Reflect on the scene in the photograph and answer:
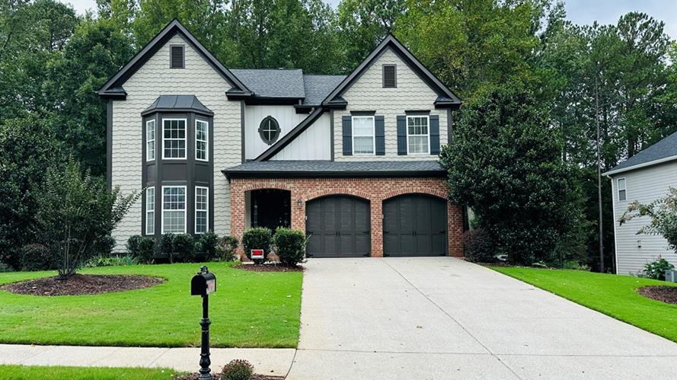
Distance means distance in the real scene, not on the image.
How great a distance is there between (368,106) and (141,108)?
9450mm

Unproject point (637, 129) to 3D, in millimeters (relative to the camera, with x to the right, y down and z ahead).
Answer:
(20343, -4145, 35707)

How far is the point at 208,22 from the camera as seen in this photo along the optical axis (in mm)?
38819

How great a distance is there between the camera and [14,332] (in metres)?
7.55

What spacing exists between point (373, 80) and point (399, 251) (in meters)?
7.28

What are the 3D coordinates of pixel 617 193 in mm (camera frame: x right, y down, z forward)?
(15002, 213, 28094)

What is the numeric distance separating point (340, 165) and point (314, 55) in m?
19.4

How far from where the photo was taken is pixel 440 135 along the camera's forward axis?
857 inches

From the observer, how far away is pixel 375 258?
19318 mm

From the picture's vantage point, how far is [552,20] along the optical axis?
39601 millimetres

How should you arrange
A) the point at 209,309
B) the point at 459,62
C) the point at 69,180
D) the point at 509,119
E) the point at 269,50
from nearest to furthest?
the point at 209,309
the point at 69,180
the point at 509,119
the point at 459,62
the point at 269,50

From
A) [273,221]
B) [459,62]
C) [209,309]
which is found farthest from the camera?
[459,62]

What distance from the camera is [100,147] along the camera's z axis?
31.2 m

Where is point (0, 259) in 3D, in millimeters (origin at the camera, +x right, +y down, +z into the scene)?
(-12553, 2570, 18571)

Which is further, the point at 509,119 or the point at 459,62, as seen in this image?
the point at 459,62

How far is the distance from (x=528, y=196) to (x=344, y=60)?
24254 millimetres

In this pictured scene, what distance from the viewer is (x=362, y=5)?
41496 mm

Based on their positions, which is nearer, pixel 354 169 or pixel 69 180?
pixel 69 180

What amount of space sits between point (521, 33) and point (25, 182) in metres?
28.4

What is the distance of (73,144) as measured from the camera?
3064 centimetres

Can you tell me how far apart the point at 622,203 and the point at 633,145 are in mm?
12260

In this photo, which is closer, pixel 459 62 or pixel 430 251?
pixel 430 251

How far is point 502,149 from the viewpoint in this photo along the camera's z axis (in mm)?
17659
